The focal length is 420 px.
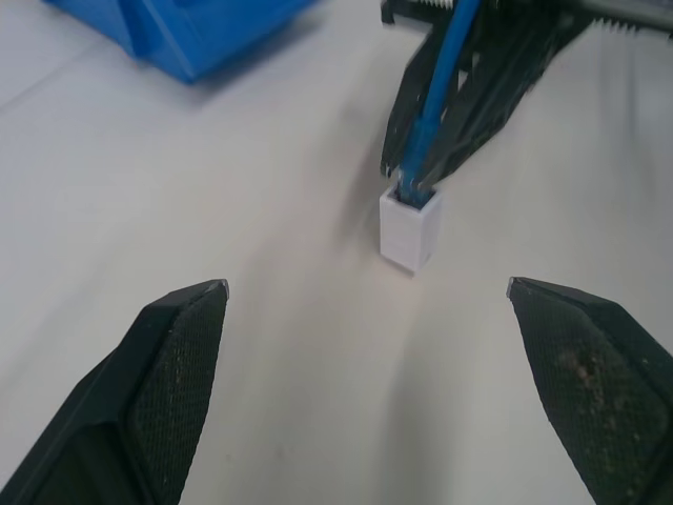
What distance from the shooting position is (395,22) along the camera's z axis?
0.192m

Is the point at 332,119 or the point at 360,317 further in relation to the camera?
the point at 332,119

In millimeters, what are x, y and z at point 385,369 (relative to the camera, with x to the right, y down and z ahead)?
(19, 45, 161)

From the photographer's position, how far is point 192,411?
0.251 feet

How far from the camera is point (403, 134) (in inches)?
5.33

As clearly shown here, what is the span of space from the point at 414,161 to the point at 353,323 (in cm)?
7.1

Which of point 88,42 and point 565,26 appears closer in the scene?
point 565,26

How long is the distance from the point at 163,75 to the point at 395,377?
0.234m

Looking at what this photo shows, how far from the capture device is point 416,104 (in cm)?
13.4

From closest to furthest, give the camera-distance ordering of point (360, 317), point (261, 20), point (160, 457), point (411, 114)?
point (160, 457), point (411, 114), point (360, 317), point (261, 20)

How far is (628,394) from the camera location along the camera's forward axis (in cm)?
6.2

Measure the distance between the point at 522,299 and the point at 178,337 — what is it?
0.076 metres

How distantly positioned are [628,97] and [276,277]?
0.259 meters

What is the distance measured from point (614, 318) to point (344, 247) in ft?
0.423

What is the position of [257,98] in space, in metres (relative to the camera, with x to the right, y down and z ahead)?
(-0.049, -0.096, 0.253)

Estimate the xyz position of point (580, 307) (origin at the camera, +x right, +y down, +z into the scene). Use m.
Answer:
(0.044, 0.010, 0.075)

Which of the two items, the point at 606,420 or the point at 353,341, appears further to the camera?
the point at 353,341

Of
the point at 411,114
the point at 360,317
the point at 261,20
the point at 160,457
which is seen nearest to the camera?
the point at 160,457

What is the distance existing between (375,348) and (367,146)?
0.116 meters

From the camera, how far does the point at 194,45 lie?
0.213 m

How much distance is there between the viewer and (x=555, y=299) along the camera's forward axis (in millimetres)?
83

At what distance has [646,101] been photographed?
0.873 feet

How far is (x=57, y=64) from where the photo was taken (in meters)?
0.264
